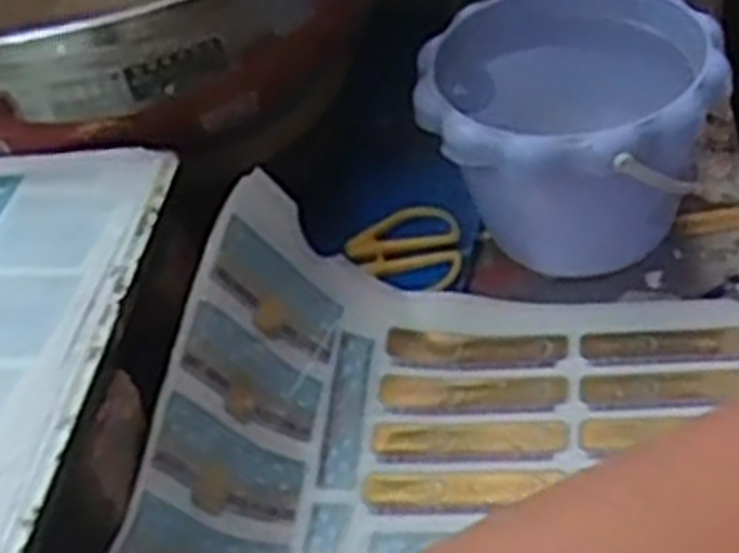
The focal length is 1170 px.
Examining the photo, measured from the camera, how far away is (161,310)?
1.657 ft

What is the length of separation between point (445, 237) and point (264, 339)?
0.138 metres

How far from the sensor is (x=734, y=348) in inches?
22.56

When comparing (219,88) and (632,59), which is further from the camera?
(632,59)

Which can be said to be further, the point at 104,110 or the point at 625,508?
the point at 104,110

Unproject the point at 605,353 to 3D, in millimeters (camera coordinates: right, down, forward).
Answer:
(121, 40, 592)

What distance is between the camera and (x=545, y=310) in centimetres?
61.6

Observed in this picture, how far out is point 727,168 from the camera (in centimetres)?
67.9

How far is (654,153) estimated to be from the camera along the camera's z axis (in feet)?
1.778

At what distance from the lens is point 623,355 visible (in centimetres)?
58.8

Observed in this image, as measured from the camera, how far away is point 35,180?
549mm

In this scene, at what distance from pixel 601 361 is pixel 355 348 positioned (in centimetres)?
12.6

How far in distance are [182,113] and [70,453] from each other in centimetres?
18.2

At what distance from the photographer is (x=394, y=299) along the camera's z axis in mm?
622

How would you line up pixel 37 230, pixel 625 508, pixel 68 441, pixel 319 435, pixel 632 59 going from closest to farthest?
pixel 625 508 → pixel 68 441 → pixel 37 230 → pixel 319 435 → pixel 632 59

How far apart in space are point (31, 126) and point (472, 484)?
0.847ft

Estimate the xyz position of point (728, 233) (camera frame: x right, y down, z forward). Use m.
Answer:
(0.203, -0.024, 0.640)

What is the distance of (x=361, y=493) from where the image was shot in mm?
556

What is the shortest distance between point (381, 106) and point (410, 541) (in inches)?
11.54

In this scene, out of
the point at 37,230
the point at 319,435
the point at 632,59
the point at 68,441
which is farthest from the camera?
the point at 632,59

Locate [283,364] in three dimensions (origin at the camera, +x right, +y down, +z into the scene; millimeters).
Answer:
(-40, 42, 570)

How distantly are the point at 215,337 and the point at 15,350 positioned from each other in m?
0.087
